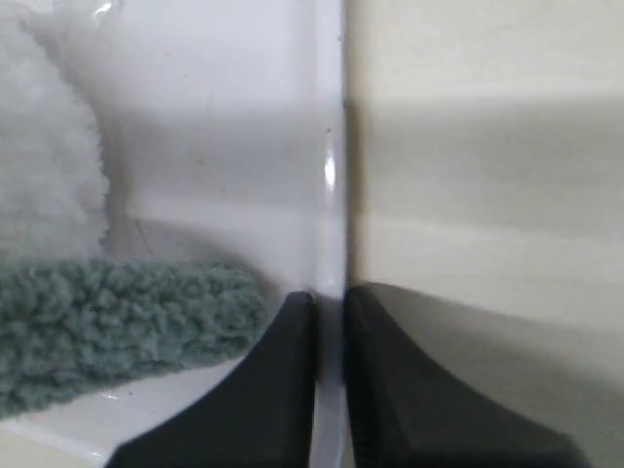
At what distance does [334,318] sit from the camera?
0.410 feet

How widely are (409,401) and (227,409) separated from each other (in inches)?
1.00

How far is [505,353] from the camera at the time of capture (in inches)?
4.42

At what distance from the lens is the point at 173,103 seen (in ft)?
0.463

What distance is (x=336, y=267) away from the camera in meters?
0.125

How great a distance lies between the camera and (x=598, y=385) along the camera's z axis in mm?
104

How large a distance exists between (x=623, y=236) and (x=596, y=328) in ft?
0.067

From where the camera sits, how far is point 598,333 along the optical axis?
104mm

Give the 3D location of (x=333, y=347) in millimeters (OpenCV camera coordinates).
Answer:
(6, 34, 124)

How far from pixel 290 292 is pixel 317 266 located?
0.034ft

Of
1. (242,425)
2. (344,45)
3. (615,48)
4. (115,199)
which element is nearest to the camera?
(242,425)

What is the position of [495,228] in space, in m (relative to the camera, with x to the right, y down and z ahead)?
(0.043, 0.003, 0.112)

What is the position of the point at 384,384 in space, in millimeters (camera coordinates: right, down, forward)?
(11, 26, 75)

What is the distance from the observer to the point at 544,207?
0.351 feet

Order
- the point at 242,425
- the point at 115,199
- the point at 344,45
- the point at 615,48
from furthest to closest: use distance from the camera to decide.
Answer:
1. the point at 115,199
2. the point at 344,45
3. the point at 615,48
4. the point at 242,425

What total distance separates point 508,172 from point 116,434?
0.149 metres

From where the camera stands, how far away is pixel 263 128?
0.130m

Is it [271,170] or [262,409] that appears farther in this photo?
[271,170]

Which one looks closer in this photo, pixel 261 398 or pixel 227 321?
pixel 261 398

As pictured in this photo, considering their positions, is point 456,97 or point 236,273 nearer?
point 456,97

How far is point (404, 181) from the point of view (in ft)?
0.393

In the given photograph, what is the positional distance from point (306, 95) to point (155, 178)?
55 mm

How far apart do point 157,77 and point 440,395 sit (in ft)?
0.385
